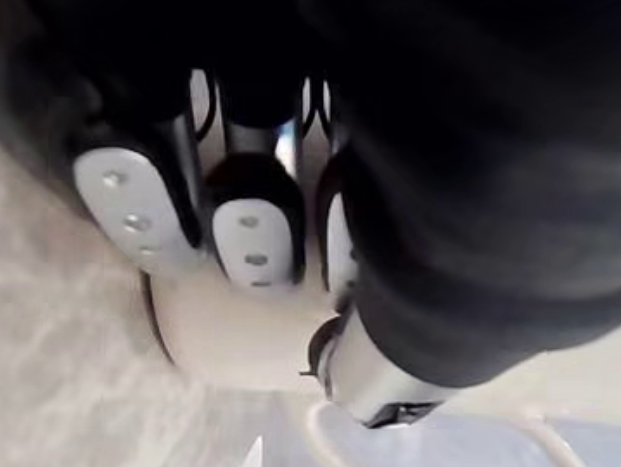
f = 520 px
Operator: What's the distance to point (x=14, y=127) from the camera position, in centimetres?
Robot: 9.1 centimetres.
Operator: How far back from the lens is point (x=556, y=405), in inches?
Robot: 5.5 inches.
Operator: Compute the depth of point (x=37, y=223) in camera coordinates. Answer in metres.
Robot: 0.097 metres.
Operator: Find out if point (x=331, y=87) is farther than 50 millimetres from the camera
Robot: Yes.
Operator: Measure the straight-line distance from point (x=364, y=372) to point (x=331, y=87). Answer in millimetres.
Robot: 51 millimetres.
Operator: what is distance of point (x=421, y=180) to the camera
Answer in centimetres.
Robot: 6.4 centimetres.
